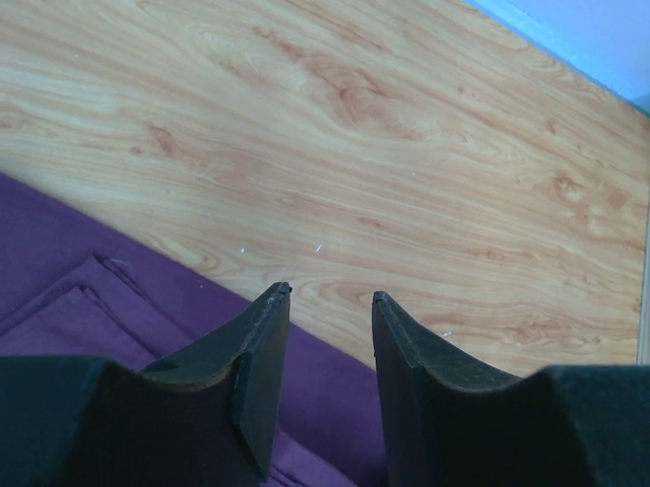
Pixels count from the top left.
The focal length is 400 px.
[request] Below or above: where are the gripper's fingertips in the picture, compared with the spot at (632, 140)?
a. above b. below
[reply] b.
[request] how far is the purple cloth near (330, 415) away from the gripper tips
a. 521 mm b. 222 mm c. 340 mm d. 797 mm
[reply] b.
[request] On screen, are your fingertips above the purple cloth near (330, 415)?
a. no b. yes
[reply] b.
